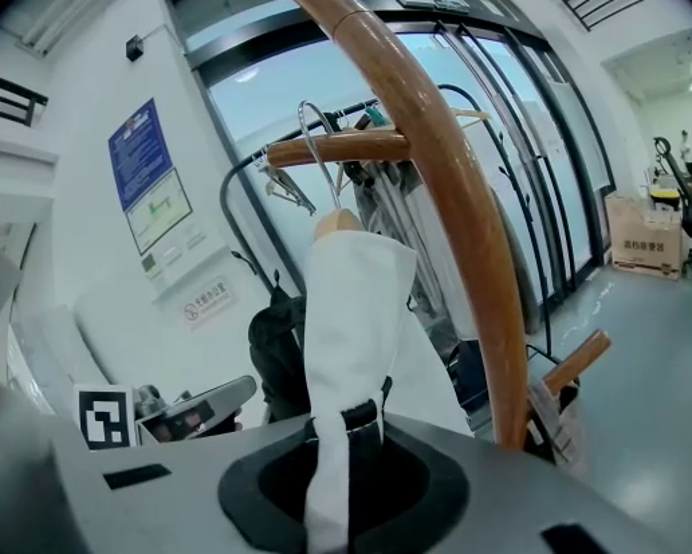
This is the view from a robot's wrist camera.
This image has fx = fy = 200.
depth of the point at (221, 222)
Close to 63.2 cm.
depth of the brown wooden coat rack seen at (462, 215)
Close to 9.8 cm.
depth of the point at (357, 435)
Close to 7.2 cm.
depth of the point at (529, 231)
Close to 67.9 cm.
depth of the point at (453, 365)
Close to 111.9 cm.
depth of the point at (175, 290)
Close to 65.8 cm.
